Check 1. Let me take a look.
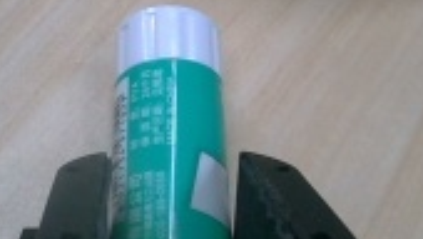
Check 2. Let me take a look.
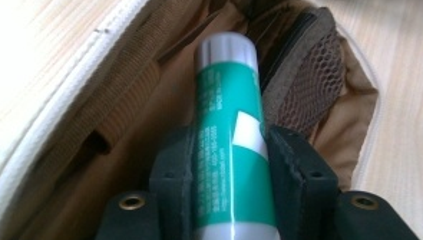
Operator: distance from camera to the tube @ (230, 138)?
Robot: approx. 9.4 cm
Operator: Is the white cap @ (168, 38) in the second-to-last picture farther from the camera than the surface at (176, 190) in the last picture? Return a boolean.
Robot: true
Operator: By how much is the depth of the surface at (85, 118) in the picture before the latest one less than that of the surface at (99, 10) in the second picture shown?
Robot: 9.7 cm
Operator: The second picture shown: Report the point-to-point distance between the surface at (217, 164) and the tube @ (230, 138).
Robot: approx. 0.9 cm
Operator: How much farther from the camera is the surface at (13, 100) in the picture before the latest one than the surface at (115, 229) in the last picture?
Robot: 7.2 cm
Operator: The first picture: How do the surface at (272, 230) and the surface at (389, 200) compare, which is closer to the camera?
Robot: the surface at (272, 230)
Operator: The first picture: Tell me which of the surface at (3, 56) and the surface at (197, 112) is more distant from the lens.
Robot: the surface at (3, 56)
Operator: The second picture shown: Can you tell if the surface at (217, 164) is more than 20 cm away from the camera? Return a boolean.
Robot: false
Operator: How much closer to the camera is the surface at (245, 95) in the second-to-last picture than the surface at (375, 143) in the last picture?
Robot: 3.5 cm
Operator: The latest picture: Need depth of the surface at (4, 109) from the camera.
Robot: approx. 18.7 cm
